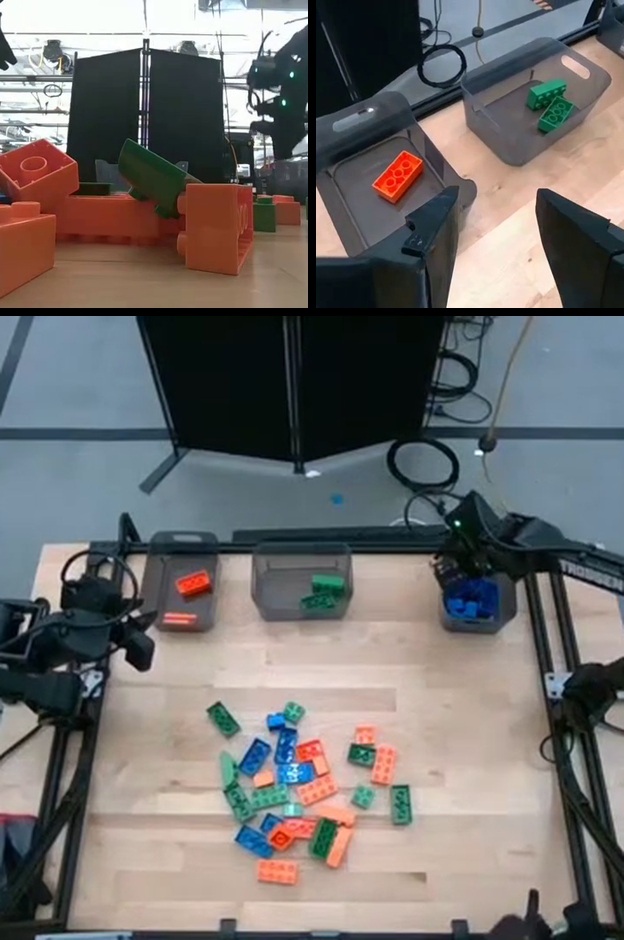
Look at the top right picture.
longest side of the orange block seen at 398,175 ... 0.069 m.
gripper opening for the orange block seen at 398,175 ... 0.038 m.
